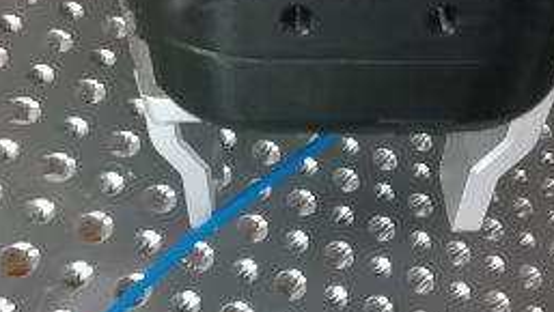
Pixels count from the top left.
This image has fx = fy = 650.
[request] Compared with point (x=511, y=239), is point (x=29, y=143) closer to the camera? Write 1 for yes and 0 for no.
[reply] 1
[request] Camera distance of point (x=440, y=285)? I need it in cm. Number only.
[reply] 20.6
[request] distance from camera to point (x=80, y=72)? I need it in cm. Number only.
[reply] 19.8
